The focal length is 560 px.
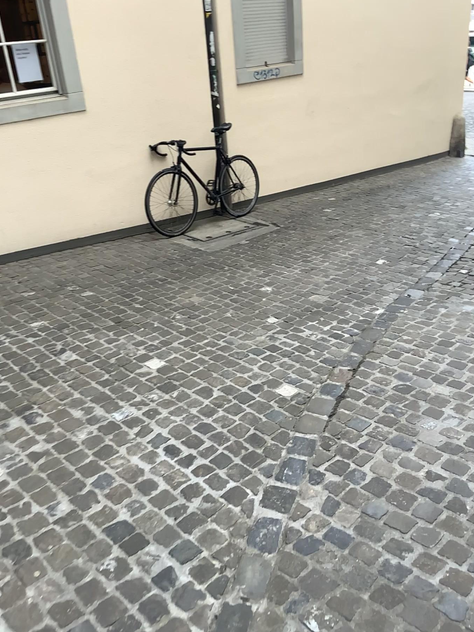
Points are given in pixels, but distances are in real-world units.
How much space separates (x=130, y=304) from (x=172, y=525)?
219cm

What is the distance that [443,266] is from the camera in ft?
15.0

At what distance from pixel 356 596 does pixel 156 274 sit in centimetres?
326

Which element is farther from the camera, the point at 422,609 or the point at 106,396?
the point at 106,396

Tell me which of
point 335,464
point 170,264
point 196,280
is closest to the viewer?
point 335,464

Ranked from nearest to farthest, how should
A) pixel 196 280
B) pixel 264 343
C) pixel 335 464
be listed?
pixel 335 464, pixel 264 343, pixel 196 280

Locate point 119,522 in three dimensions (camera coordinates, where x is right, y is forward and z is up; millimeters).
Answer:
(-431, 2086, -761)

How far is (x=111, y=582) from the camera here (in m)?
1.85

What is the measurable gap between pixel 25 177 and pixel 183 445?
3396mm

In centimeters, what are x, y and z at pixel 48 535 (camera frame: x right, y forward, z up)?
(-68, 204, -79)

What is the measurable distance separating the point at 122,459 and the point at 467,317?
243 cm

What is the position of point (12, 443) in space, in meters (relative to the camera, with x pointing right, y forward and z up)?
(-1.02, 2.55, -0.58)

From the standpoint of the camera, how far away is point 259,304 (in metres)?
3.99

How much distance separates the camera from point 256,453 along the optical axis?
95.8 inches

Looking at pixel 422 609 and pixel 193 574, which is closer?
pixel 422 609

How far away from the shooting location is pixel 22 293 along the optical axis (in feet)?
13.9

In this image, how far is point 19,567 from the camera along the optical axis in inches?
75.4

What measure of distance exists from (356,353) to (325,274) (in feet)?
4.56

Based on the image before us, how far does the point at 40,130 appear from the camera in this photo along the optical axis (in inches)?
192

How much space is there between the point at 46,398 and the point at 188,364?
2.54 feet

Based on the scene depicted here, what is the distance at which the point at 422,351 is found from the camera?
3245mm

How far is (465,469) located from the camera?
2235 mm

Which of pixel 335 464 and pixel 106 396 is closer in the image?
pixel 335 464
